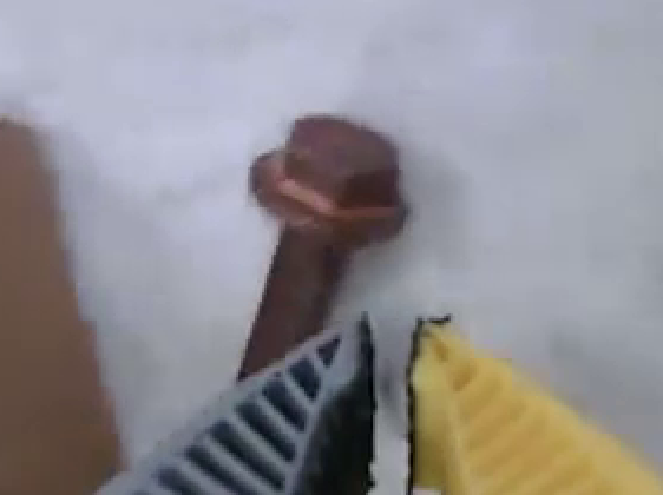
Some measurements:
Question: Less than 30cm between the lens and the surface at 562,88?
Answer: yes

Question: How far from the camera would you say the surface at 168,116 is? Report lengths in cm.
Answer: around 18.3cm

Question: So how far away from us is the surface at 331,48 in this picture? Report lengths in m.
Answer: around 0.167m

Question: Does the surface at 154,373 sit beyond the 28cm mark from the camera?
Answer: no

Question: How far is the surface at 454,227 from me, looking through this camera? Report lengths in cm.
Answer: around 17.1cm

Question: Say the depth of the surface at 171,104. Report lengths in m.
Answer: around 0.182m

